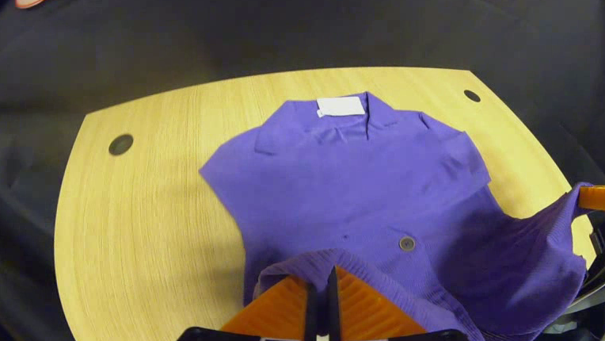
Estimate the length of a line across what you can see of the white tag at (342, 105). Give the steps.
True span ≈ 9.7 cm
Endpoints: (317, 108), (364, 104)
Span in the image = √((364 − 317)² + (108 − 104)²) = 47 px
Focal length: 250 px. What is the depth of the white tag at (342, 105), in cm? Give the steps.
Distance from the camera = focal length × true span ÷ span in the image = 250 × 9.7 ÷ 47 = 51.6 cm
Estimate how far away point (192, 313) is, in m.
0.256
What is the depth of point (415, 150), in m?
0.471
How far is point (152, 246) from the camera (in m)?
0.306
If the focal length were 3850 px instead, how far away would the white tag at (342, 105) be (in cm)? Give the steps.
Distance from the camera = focal length × true span ÷ span in the image = 3850 × 9.7 ÷ 47 = 794.6 cm
